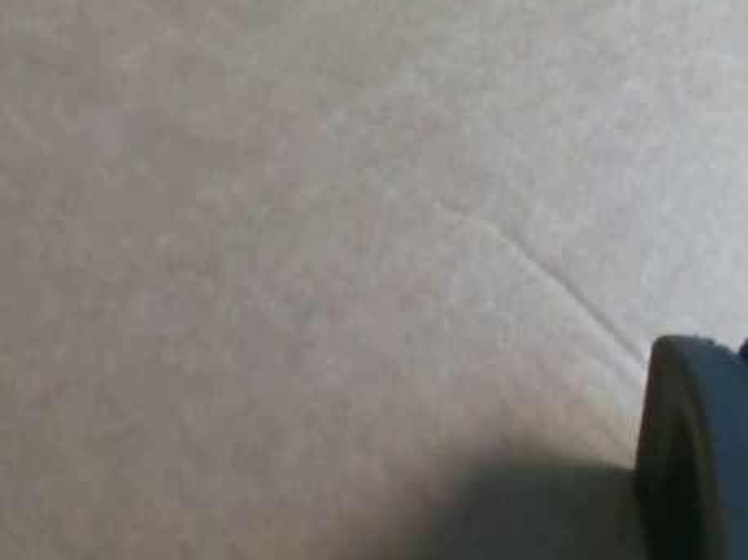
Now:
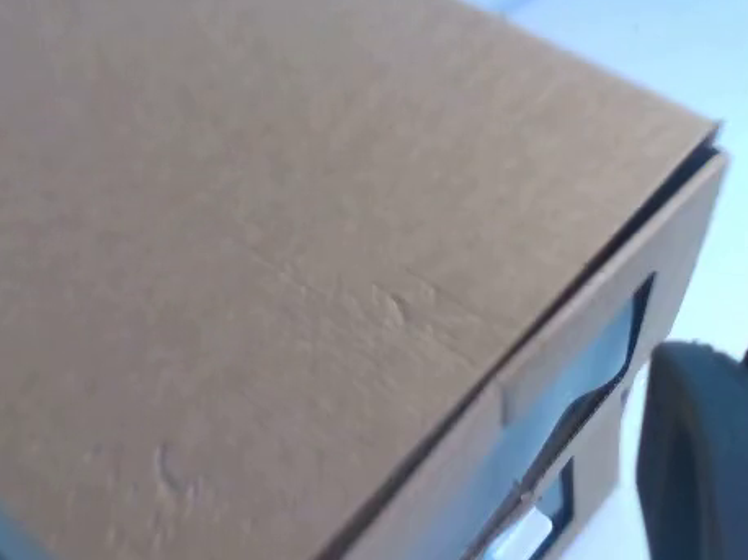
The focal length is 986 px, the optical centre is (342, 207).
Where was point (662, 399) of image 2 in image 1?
on the gripper
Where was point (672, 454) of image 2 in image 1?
on the gripper
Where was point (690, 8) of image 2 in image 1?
out of view
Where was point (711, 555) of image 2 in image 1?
on the gripper
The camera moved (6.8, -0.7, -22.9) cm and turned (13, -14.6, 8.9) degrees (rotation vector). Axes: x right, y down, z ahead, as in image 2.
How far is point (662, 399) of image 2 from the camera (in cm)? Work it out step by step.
Same point in image 1: it moves with the camera, so can't triangulate
Depth: about 11.0 cm
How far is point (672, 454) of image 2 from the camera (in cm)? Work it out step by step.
Same point in image 1: it moves with the camera, so can't triangulate
Depth: about 10.4 cm
